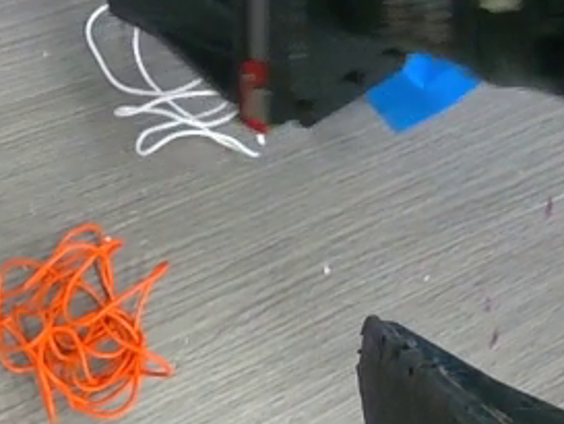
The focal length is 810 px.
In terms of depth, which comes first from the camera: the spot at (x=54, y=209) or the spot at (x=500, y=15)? The spot at (x=500, y=15)
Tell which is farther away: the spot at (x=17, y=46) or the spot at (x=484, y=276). The spot at (x=484, y=276)
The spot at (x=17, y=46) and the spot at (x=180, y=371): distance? Approx. 14.2 cm
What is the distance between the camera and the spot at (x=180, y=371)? Approx. 31.3 cm
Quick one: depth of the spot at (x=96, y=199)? Approx. 31.1 cm
